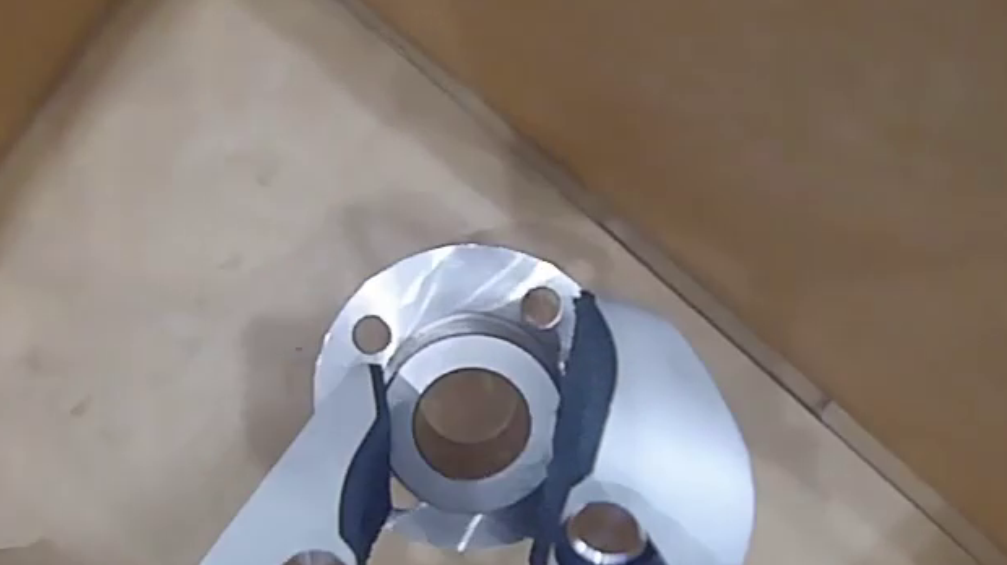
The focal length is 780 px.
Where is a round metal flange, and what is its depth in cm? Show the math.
Location: (468, 330)
Edges: (409, 534), (464, 246)
Span in the image = √((464 - 409)² + (534 - 246)²) = 293 px
True span ≈ 5.1 cm
Depth = focal length · true span / span in the image = 780 · 5.1 / 293 = 13.6 cm
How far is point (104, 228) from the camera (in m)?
0.171
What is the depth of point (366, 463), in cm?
11.0
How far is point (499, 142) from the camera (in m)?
0.159
